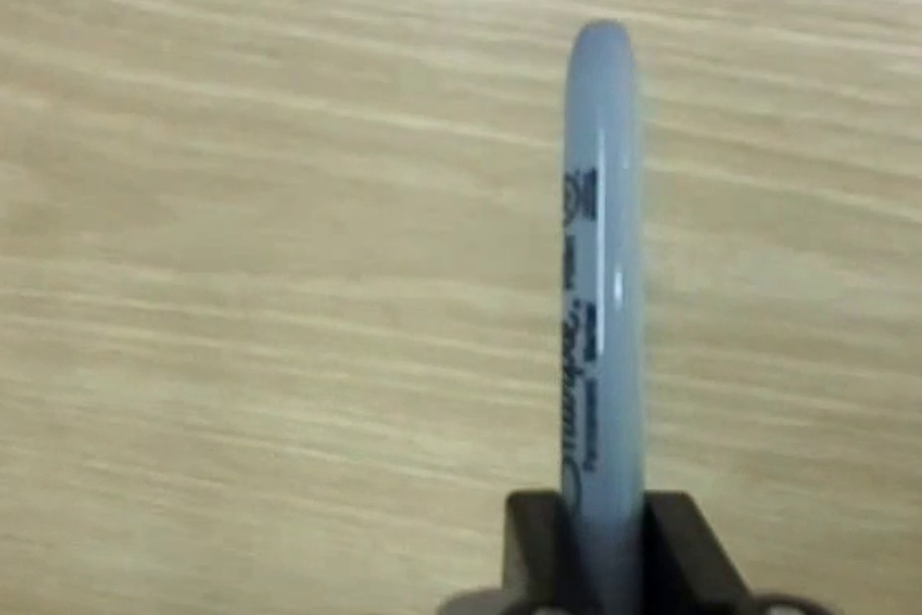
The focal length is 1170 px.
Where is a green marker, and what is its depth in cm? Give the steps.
Position in the image: (604, 265)
Endpoints: (562, 333), (642, 333)
Apparent size = 642 − 562 = 80 px
True size ≈ 1.1 cm
Depth = focal length × true size / apparent size = 1170 × 1.1 / 80 = 16.1 cm
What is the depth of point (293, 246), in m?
0.322
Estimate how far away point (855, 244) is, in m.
0.287
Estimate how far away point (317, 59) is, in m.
0.301
